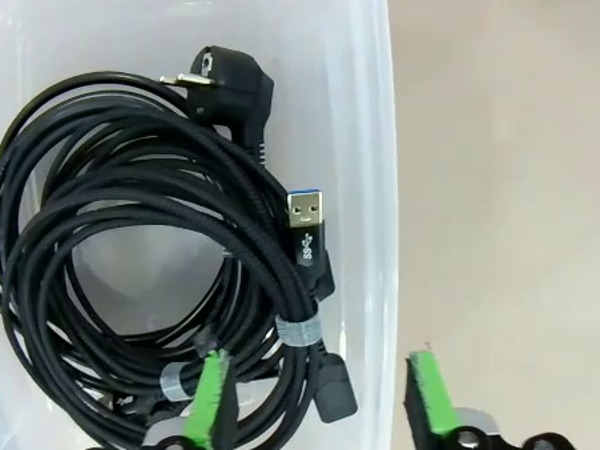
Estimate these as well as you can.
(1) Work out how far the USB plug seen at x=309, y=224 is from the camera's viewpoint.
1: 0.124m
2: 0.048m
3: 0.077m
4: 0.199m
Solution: 4
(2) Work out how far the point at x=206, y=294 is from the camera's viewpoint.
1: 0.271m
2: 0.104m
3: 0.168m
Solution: 1
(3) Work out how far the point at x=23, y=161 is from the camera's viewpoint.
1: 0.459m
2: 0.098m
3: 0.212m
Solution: 3
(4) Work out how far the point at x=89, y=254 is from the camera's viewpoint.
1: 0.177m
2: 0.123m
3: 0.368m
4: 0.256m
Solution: 4
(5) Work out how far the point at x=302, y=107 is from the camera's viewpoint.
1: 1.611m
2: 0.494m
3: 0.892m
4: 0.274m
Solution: 4
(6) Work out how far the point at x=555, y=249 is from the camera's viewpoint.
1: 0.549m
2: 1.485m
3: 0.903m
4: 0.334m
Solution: 4
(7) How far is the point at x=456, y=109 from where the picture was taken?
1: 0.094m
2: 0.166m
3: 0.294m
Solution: 3
